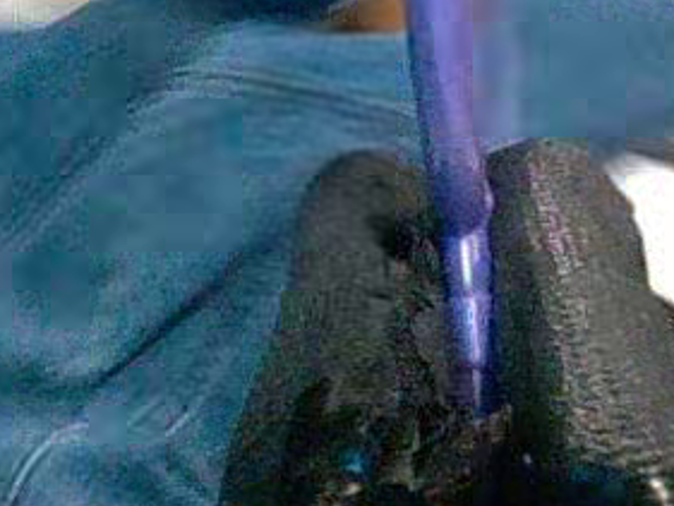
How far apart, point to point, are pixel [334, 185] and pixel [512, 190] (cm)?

1.6 cm

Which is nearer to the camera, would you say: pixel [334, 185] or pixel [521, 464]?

pixel [521, 464]

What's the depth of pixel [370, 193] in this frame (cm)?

8.2 cm

